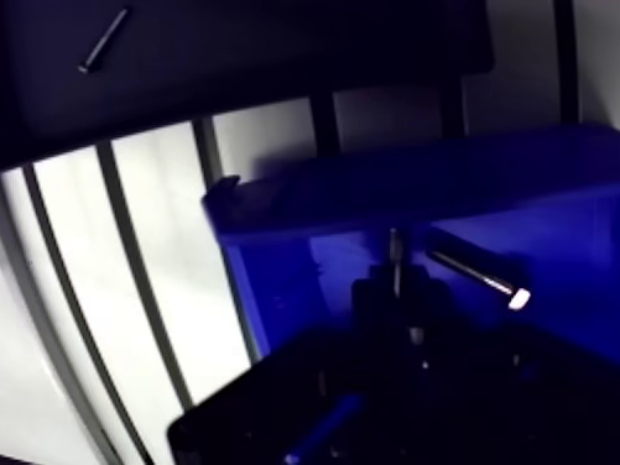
- Now determine: the spot at pixel x=119, y=324 or the small dark screw at x=103, y=40, which is farther from the camera? Reply in plain English. (Use 'unknown' if it's out of view.)
- The spot at pixel x=119, y=324 is deeper.
